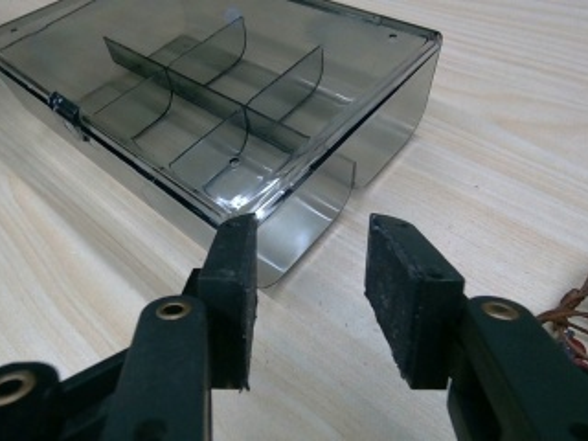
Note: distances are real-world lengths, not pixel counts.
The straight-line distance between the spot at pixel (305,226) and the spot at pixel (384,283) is 0.062 m.
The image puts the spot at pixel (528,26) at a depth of 0.247 m.
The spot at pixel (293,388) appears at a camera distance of 0.135 m.
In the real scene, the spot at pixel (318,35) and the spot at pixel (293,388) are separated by 0.166 m, point to point.
